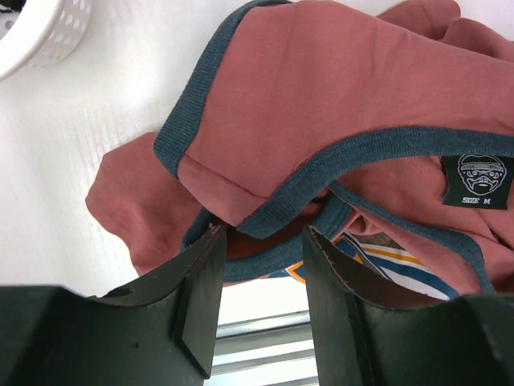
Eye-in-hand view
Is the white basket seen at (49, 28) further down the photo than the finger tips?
no
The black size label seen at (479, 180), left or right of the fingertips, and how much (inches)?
right by 4.5 inches
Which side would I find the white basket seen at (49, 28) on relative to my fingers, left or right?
left
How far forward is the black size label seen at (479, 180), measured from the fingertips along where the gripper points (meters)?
around 0.032 meters
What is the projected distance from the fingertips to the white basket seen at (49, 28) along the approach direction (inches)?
around 2.3 inches
